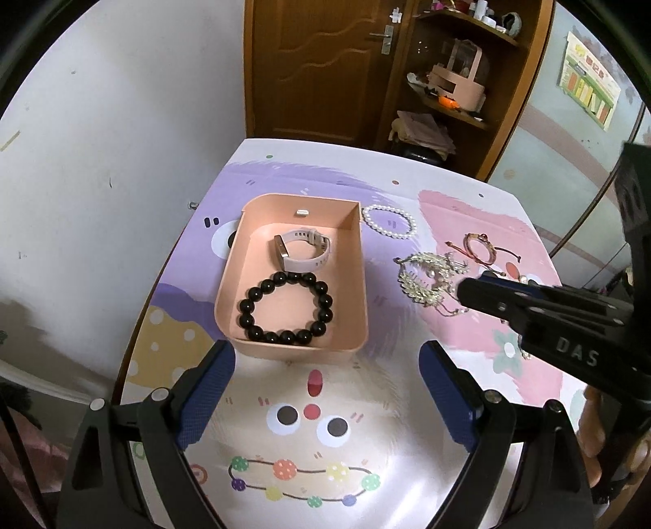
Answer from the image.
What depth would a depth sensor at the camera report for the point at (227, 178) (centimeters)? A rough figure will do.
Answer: About 37 cm.
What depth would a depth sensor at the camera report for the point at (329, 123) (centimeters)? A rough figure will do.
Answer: About 137 cm.
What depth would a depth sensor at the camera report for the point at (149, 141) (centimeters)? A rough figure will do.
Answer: About 63 cm.
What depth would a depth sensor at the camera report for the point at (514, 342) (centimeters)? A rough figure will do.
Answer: About 25 cm.
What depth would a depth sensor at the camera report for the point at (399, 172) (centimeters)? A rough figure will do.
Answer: About 43 cm.
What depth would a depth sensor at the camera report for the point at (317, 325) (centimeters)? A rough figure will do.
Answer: About 23 cm.
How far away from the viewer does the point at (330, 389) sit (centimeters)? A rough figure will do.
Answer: About 21 cm.
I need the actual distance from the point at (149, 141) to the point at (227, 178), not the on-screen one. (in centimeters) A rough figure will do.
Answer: About 62 cm.
